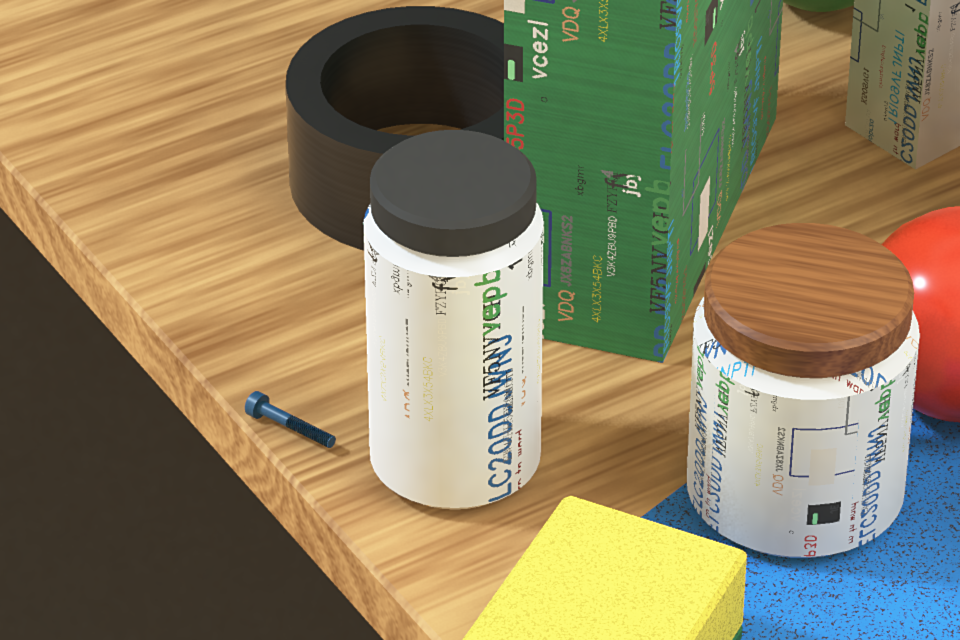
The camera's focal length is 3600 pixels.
Let me know the depth of the jar seen at [802, 390].
A. 2.13 m
B. 1.20 m
C. 0.67 m
=> B. 1.20 m
I want to know how far the bolt seen at [296, 424] is from the camera.
A. 0.68 m
B. 1.30 m
=> B. 1.30 m
closer to camera: the spot at pixel [732, 181] or the spot at pixel [425, 286]?
A. the spot at pixel [425, 286]
B. the spot at pixel [732, 181]
=> A. the spot at pixel [425, 286]
distance camera the spot at pixel [779, 459]
A. 2.77 m
B. 1.83 m
C. 1.21 m
D. 4.18 m
=> C. 1.21 m
Compute the depth of the spot at pixel [923, 270] in camera coordinates.
A. 1.27 m
B. 0.33 m
C. 0.17 m
D. 0.65 m
=> A. 1.27 m
closer to camera: the spot at pixel [500, 17] or the spot at pixel [660, 10]?
A. the spot at pixel [500, 17]
B. the spot at pixel [660, 10]
=> B. the spot at pixel [660, 10]
Estimate, in the real 3D scene, the distance from the jar seen at [802, 390] to the bolt seen at [296, 424].
A. 0.20 m
B. 0.05 m
C. 0.10 m
=> A. 0.20 m
